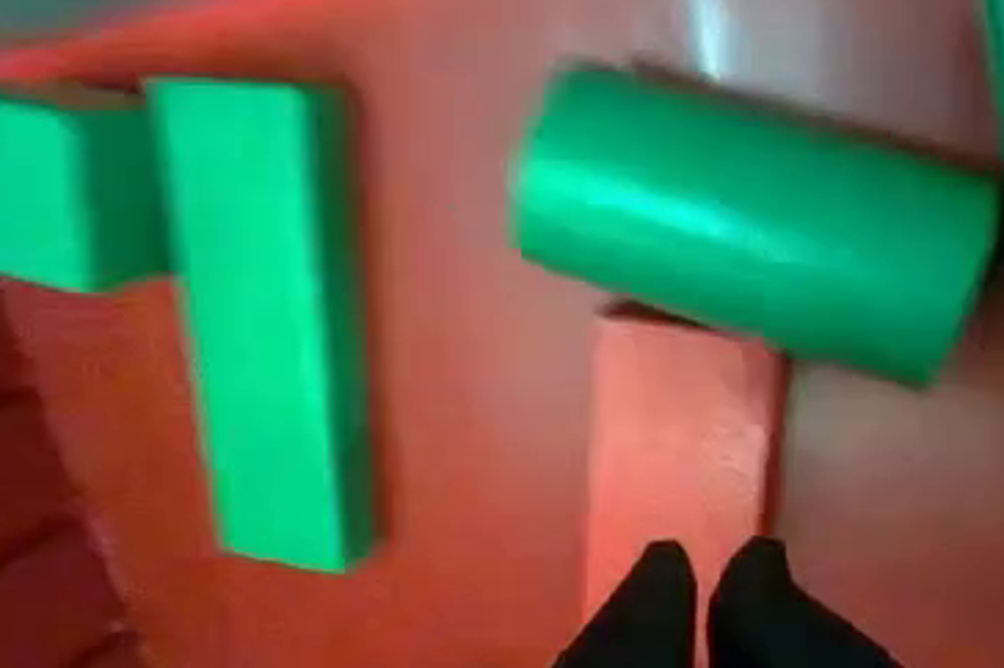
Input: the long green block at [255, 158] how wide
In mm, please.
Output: About 33 millimetres across.
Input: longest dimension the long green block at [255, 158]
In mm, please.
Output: Approximately 90 millimetres.
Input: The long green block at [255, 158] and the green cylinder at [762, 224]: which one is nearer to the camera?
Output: Closer: the green cylinder
